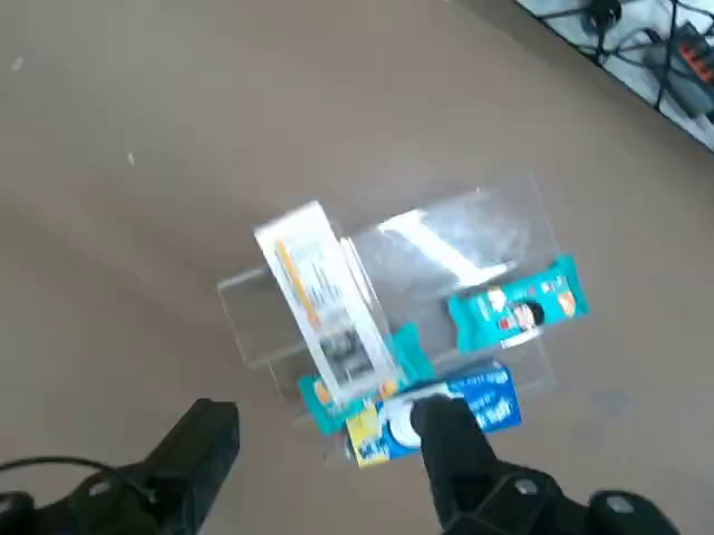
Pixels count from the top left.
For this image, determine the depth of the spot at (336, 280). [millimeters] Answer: approximately 211 mm
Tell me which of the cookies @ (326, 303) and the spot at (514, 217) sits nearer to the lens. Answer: the cookies @ (326, 303)
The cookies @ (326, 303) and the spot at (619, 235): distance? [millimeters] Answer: approximately 449 mm
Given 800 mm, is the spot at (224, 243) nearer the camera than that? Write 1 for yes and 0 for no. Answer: 1
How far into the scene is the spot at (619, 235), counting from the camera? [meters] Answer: approximately 0.513 m
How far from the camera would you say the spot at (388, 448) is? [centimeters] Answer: approximately 44.4 cm
